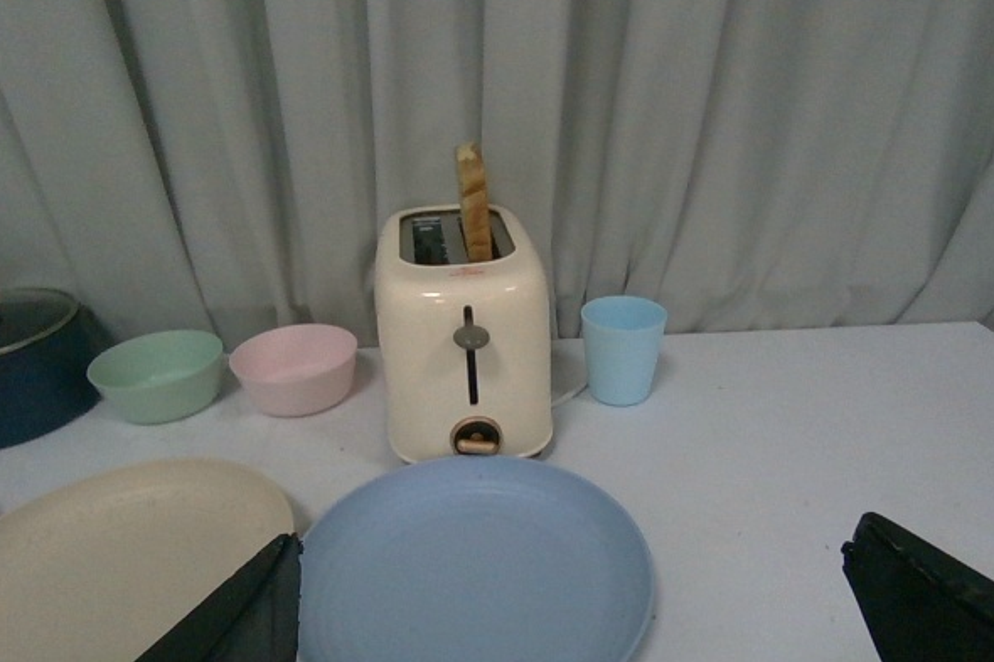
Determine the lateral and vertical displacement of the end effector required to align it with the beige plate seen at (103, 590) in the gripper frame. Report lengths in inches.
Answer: It's 10.4 inches left and 10.4 inches down in the gripper's frame.
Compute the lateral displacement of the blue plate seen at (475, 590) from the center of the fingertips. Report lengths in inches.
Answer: Around 0.8 inches left.
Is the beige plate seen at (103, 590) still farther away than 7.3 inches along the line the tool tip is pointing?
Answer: yes
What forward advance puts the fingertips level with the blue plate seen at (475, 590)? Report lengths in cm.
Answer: Around 23.1 centimeters forward.
